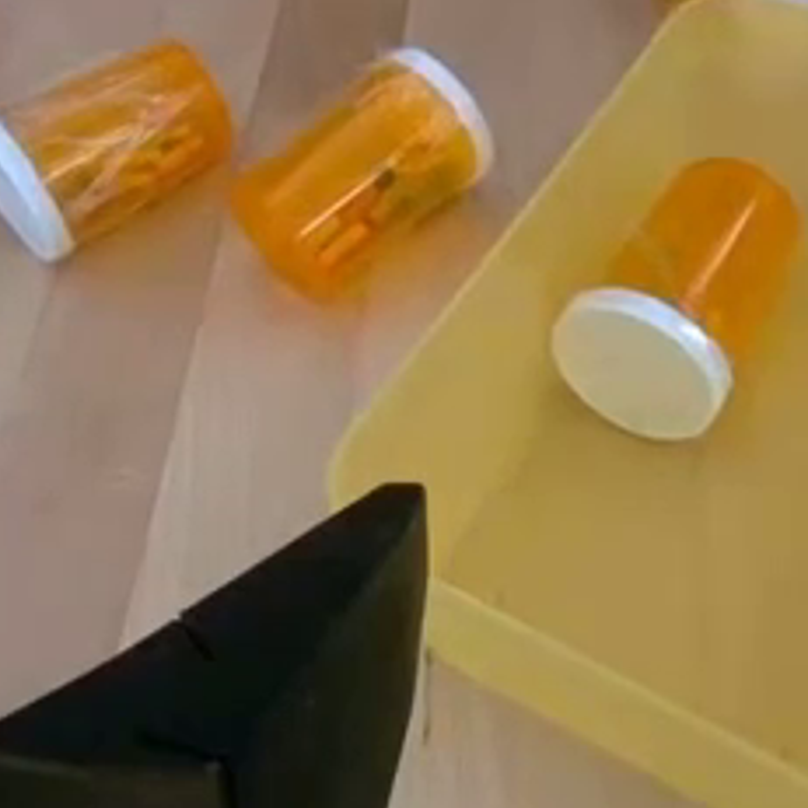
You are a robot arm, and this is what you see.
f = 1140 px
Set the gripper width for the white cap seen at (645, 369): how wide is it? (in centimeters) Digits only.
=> 4.4
